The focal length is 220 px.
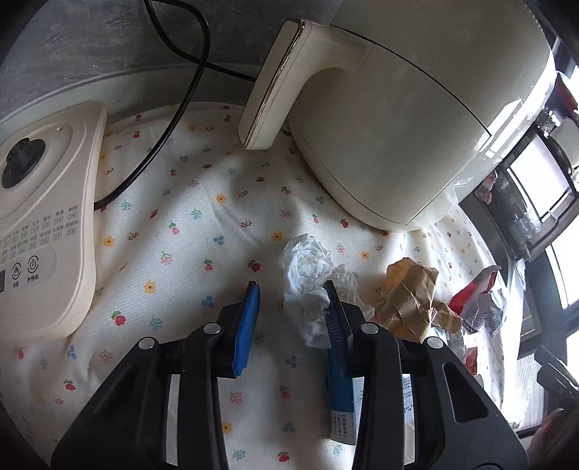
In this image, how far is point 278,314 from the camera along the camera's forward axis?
0.122 meters

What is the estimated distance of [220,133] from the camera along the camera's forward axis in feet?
0.603

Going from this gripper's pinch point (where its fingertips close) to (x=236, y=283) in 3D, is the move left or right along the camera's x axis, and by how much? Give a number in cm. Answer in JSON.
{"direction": "left", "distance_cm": 3.0}

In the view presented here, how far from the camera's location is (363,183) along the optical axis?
158mm

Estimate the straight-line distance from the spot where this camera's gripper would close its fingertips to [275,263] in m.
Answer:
0.019

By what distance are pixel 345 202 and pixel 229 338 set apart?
0.141 meters

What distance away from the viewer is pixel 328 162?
0.567 ft

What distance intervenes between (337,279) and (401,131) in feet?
0.339

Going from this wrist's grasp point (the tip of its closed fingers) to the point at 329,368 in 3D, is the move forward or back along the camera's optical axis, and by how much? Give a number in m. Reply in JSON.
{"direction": "back", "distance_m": 0.025}

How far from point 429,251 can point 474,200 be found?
1.524ft

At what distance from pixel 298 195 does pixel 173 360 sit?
0.456 ft

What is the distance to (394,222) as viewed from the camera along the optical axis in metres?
0.173

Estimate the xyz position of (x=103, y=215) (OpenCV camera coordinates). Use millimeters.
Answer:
(-122, -11, 108)

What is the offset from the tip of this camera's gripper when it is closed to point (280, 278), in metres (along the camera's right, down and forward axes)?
(-0.005, -0.006, 0.004)

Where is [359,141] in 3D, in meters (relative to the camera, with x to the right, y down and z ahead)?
(0.050, -0.065, 0.145)

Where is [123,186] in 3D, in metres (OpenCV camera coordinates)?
(-0.113, -0.031, 0.118)

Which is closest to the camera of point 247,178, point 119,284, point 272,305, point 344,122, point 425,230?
point 119,284

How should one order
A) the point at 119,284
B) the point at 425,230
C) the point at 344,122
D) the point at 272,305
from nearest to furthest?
the point at 119,284, the point at 272,305, the point at 344,122, the point at 425,230

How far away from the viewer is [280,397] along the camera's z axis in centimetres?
9.5

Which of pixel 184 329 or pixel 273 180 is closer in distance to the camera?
pixel 184 329

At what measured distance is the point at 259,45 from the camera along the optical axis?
0.650 feet

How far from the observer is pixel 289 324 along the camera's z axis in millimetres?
120

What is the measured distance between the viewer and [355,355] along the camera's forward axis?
6.7 cm

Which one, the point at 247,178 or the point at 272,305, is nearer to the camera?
the point at 272,305

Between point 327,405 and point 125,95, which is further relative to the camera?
point 125,95

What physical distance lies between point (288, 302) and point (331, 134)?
12.8 centimetres

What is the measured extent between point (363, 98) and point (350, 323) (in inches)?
5.51
